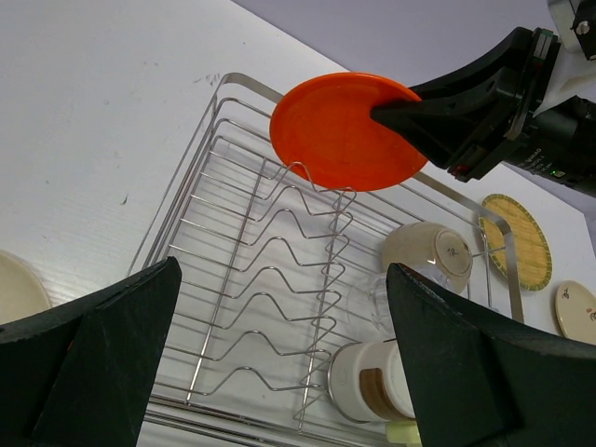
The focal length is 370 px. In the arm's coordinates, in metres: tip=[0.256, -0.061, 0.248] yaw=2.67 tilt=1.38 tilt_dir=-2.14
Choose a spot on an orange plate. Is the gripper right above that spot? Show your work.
Orange plate: pixel (323, 129)
Spot straight below the gripper: (170, 348)
Gap right in the picture: about 0.081 m
Gap up in the picture: about 0.184 m
Picture right, in the arm's axes = (cos(yaw), sin(yaw)) = (cos(2.67), sin(2.67)) = (-0.891, 0.454)
Picture up, in the arm's axes = (-sin(yaw), cos(yaw)) = (-0.454, -0.891)
Move = gap right * picture right + gap up * picture up = 0.081 * (-0.891, 0.454) + 0.184 * (-0.454, -0.891) = (-0.156, -0.127) m
Goal = tip + move = (0.256, -0.061) + (-0.156, -0.127) = (0.100, -0.188) m
Length of the move = sqrt((-0.156)^2 + (-0.127)^2) = 0.201 m
Lined up (within 0.02 m)? 0.201 >= 0.02, so no
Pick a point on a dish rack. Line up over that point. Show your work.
Dish rack: pixel (272, 249)
Spot straight below the gripper: (170, 348)
Gap right in the picture: about 0.095 m
Gap up in the picture: about 0.119 m
Picture right, in the arm's axes = (cos(yaw), sin(yaw)) = (cos(2.67), sin(2.67)) = (-0.891, 0.454)
Picture up, in the arm's axes = (-sin(yaw), cos(yaw)) = (-0.454, -0.891)
Move = gap right * picture right + gap up * picture up = 0.095 * (-0.891, 0.454) + 0.119 * (-0.454, -0.891) = (-0.139, -0.063) m
Goal = tip + move = (0.256, -0.061) + (-0.139, -0.063) = (0.117, -0.124) m
Length of the move = sqrt((-0.139)^2 + (-0.063)^2) = 0.153 m
Lined up to begin with (within 0.02 m)? 0.153 >= 0.02, so no
